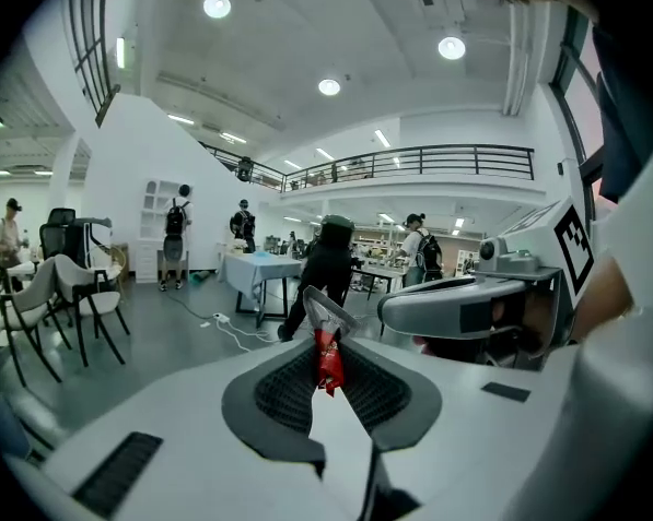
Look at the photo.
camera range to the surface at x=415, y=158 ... 12.7 ft
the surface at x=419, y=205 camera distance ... 14.7 ft
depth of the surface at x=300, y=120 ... 19.0 ft
